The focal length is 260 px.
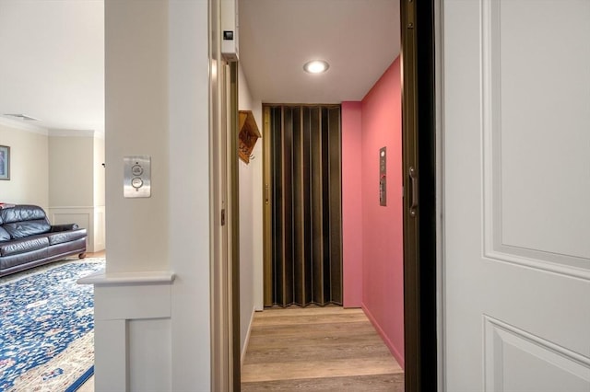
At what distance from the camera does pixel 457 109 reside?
793 millimetres

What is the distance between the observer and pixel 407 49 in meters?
1.11

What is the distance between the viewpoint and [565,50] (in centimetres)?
55

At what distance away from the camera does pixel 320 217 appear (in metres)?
2.89

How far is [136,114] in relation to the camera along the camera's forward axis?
0.85m

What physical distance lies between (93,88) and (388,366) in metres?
4.38

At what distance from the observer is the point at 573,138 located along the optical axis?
1.77 ft

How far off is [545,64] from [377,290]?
213cm

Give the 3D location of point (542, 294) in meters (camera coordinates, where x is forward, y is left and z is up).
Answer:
(0.59, -0.57, -0.23)

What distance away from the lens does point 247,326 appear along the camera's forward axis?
2.17 metres

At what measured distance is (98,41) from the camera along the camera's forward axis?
88.2 inches

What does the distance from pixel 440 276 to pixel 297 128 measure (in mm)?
2284

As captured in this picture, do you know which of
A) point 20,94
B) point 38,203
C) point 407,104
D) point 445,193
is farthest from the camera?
point 38,203

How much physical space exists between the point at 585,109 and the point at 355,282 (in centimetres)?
258

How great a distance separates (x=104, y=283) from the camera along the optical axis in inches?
31.6

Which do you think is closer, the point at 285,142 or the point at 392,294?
the point at 392,294

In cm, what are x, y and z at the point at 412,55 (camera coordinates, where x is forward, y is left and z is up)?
(109, -50, 60)

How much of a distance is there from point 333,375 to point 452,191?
1.55m

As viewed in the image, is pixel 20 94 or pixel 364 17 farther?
pixel 20 94

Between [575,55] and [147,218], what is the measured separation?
1.18 m

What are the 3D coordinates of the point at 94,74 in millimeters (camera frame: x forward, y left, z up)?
(2885, 2250, 1360)

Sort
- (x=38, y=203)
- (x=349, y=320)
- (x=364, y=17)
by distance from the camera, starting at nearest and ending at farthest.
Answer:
(x=364, y=17) → (x=349, y=320) → (x=38, y=203)
